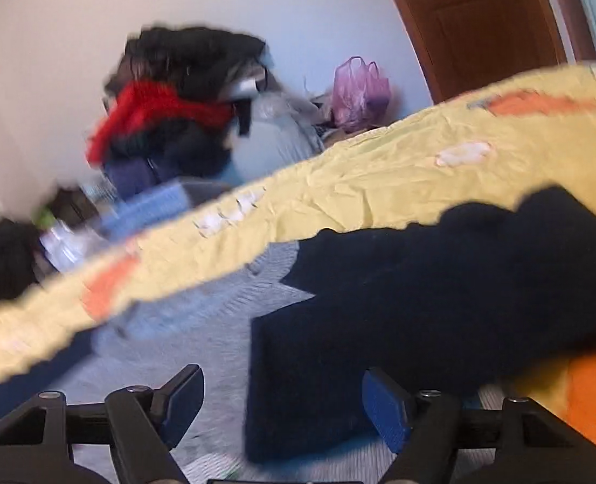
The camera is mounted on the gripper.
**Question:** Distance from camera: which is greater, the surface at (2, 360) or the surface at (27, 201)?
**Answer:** surface at (27, 201)

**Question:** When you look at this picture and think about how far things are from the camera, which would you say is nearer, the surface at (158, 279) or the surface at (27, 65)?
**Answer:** surface at (158, 279)

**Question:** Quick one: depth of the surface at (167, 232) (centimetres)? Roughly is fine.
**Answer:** 59

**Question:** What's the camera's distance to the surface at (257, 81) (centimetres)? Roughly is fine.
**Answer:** 178

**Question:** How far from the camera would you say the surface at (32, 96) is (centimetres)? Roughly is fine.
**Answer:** 221

